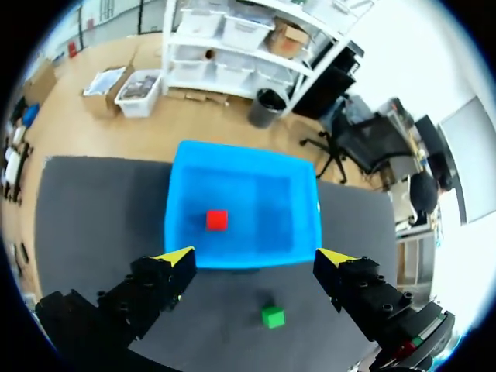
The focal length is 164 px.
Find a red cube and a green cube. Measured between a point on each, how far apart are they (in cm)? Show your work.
Red cube: at (216, 220), depth: about 23.4 cm
Green cube: at (272, 317), depth: about 21.5 cm
Offset across the image: about 19.2 cm
Depth offset = 23.4 - 21.5 = 1.9 cm
Total distance = sqrt(offset across the image^2 + depth offset^2) = sqrt(19.2^2 + 1.9^2) = 19.3 cm
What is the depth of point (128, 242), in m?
0.20
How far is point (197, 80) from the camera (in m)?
1.02
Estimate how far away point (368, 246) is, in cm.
38.2
